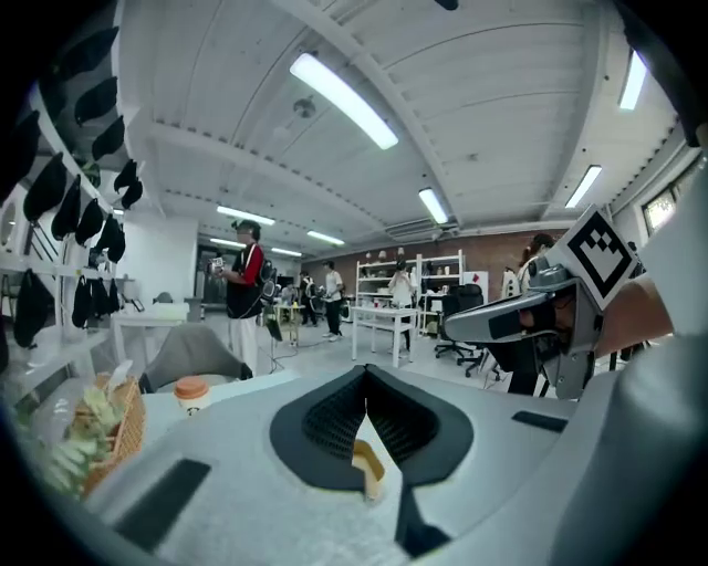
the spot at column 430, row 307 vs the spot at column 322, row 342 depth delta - 1.7 feet
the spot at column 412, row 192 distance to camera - 9.1 feet
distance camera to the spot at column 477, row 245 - 10.9 feet
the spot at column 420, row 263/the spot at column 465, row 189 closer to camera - the spot at column 465, row 189
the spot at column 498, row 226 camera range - 9.8 feet
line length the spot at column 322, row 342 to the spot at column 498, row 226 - 14.8 feet
